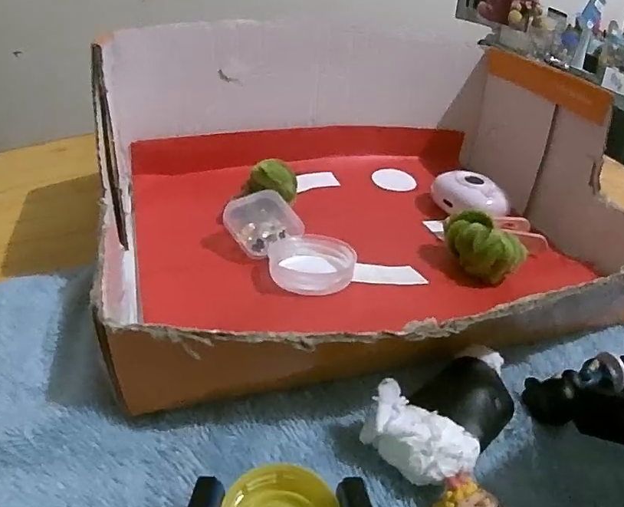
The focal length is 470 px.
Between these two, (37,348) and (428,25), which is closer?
(37,348)

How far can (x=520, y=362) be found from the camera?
19.8 centimetres

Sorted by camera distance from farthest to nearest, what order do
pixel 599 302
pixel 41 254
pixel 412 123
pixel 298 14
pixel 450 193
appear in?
1. pixel 298 14
2. pixel 412 123
3. pixel 450 193
4. pixel 41 254
5. pixel 599 302

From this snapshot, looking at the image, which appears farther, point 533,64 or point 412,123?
point 412,123

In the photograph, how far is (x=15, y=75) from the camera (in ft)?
3.457

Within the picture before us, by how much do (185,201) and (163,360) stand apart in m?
0.168

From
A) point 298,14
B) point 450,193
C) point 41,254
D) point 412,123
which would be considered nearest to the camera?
point 41,254

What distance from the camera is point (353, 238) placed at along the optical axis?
0.264 m

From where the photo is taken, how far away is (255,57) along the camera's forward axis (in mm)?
298

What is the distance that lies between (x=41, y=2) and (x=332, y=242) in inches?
48.40

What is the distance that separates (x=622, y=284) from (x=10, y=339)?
0.279m

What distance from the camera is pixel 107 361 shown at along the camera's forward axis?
0.443ft

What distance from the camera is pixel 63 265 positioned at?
0.774 ft

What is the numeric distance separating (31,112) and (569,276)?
1.344 meters

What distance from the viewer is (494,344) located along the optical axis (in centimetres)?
19.0

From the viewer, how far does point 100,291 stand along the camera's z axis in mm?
133

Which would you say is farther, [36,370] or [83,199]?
[83,199]

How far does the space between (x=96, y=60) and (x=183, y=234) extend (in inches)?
4.48

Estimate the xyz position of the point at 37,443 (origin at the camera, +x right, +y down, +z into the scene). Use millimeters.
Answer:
(-99, 64, 138)

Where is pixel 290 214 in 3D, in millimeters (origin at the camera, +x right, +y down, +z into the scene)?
(-11, -21, 246)

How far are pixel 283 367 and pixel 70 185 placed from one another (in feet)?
0.872

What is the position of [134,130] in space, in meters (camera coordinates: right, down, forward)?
(-0.113, -0.086, 0.289)

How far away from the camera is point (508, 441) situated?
162 mm
